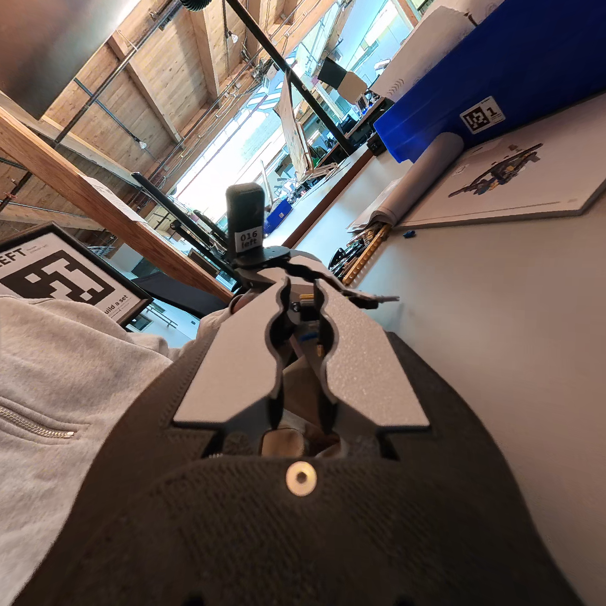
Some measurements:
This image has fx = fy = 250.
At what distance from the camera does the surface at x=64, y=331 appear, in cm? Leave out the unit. 28
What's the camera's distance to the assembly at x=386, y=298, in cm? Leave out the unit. 21
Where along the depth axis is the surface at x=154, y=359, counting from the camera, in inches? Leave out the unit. 13
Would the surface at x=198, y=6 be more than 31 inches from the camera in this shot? Yes.
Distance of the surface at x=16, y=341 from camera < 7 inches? No.
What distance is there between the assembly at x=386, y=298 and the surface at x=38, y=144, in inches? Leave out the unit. 96
